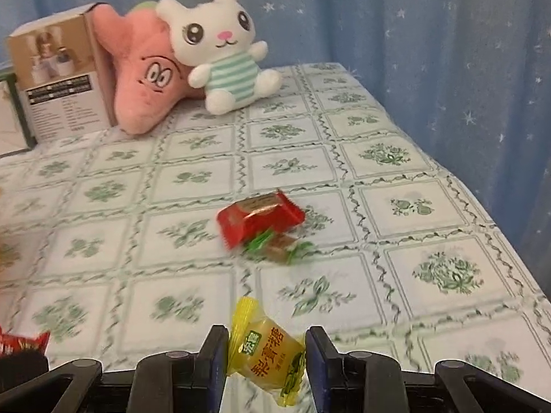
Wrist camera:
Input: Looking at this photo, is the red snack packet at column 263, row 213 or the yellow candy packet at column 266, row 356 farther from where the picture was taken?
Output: the red snack packet
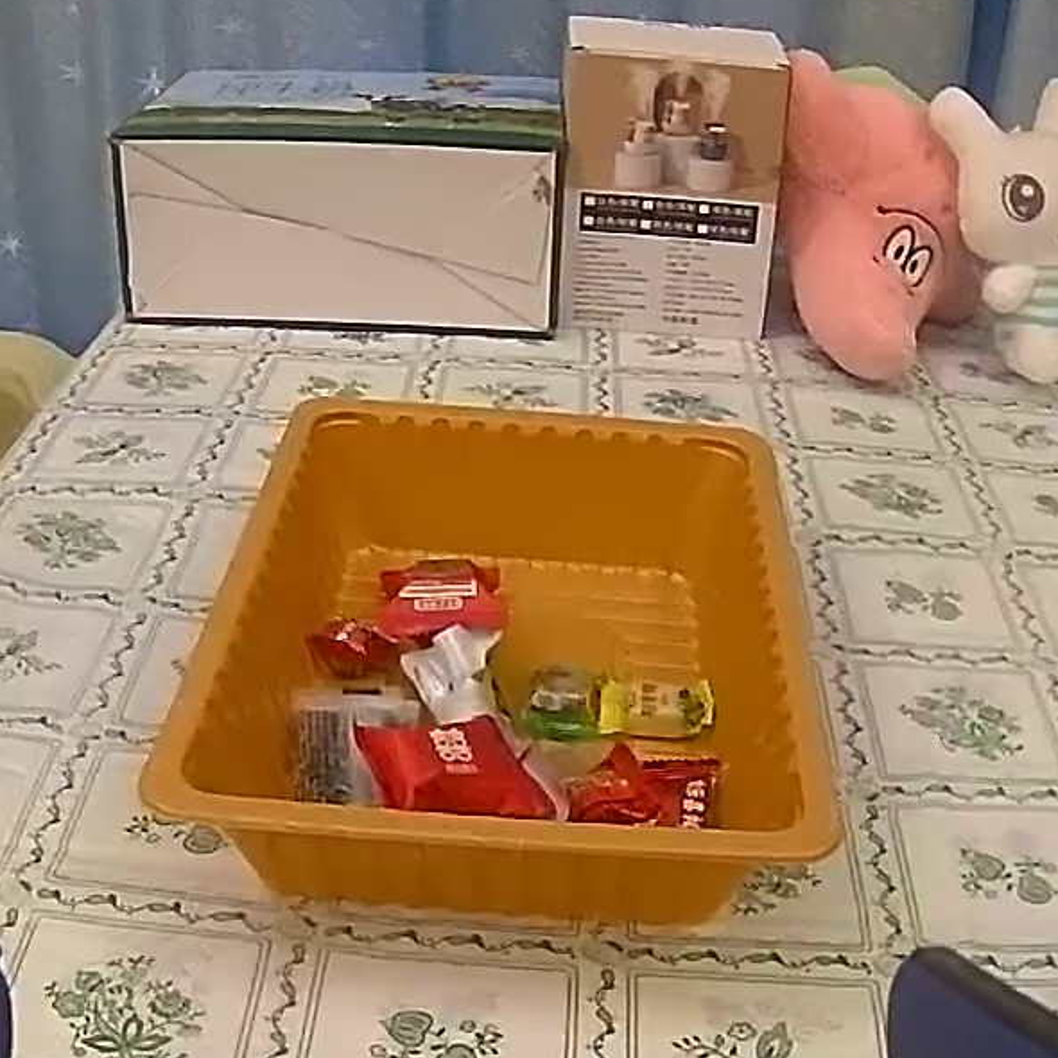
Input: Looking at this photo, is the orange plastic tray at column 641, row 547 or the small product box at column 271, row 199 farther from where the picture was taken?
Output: the small product box
